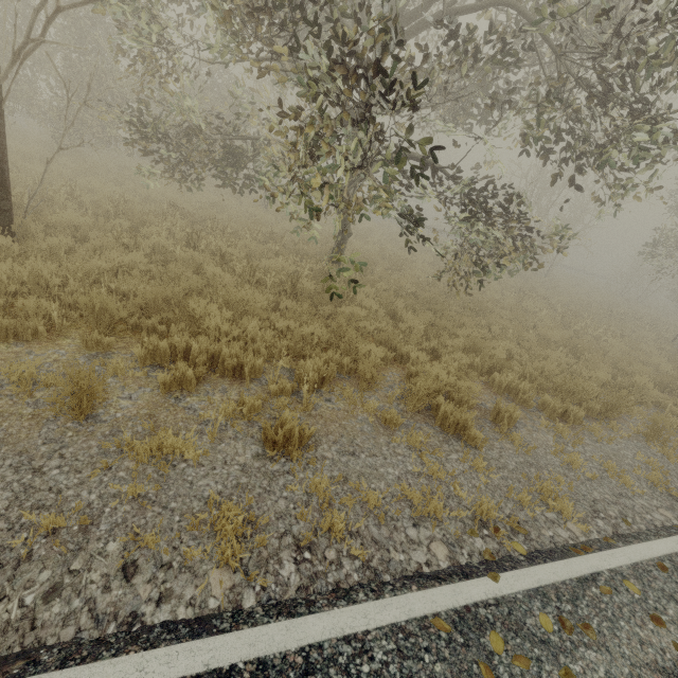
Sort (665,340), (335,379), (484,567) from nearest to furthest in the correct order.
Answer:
1. (484,567)
2. (335,379)
3. (665,340)

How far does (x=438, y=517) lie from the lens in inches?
142

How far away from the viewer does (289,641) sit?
2221mm

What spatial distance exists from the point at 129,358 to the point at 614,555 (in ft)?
20.4

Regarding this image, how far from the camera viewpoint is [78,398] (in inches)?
133

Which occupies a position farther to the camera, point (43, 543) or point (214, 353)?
point (214, 353)

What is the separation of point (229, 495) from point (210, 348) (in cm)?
217

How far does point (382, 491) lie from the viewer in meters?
3.74

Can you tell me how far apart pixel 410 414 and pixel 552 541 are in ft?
7.22

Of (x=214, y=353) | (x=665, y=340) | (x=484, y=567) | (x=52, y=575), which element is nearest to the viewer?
(x=52, y=575)

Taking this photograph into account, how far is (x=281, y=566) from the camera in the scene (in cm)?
274

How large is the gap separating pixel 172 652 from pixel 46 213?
8.82 m

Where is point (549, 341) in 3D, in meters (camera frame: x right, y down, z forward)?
(6.54, 0.08, 10.55)

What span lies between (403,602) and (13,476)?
3.30 metres

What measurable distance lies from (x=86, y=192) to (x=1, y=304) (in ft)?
24.2

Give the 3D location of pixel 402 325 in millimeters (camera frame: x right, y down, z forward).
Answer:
(1440, -302, 7742)

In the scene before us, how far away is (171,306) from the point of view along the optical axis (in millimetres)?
6121

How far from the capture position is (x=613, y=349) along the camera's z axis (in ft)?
38.2

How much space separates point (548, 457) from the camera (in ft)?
17.2

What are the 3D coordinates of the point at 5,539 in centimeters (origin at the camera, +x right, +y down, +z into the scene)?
(-235, 142, 239)

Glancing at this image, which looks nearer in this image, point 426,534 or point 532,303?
point 426,534

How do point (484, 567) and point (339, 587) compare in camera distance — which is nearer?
point (339, 587)

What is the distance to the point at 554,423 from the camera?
6.29 meters
